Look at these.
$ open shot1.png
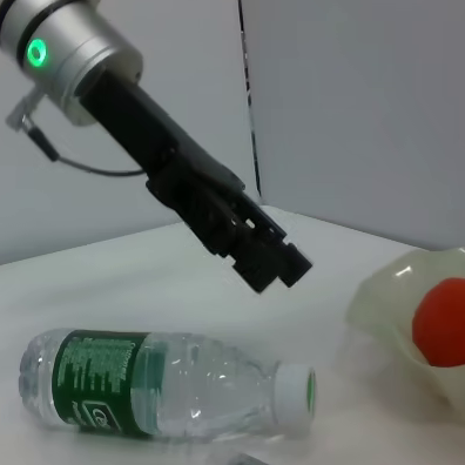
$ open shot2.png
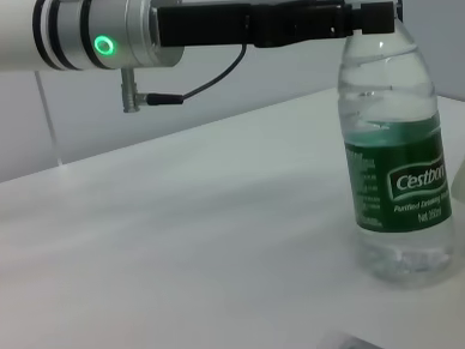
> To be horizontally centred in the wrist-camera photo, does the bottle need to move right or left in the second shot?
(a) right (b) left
b
